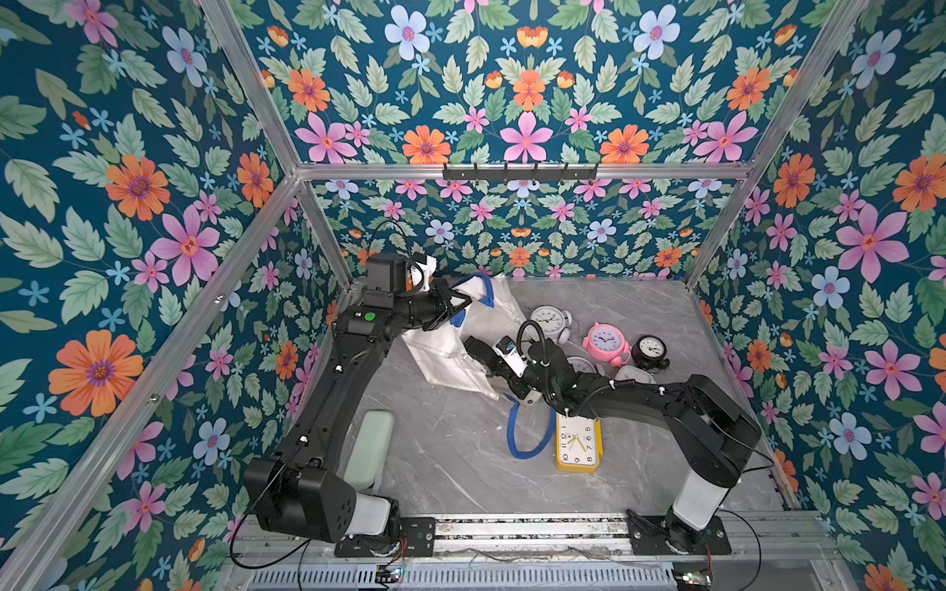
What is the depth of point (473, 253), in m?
1.189
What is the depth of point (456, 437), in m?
0.905
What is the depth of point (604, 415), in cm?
64.3
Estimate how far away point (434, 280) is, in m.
0.656
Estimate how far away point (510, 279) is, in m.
1.261
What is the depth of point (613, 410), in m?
0.619
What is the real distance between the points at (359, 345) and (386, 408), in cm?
50.1
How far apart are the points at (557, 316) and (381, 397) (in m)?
0.549
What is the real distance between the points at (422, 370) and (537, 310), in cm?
38.6
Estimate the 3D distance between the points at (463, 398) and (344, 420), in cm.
50.8
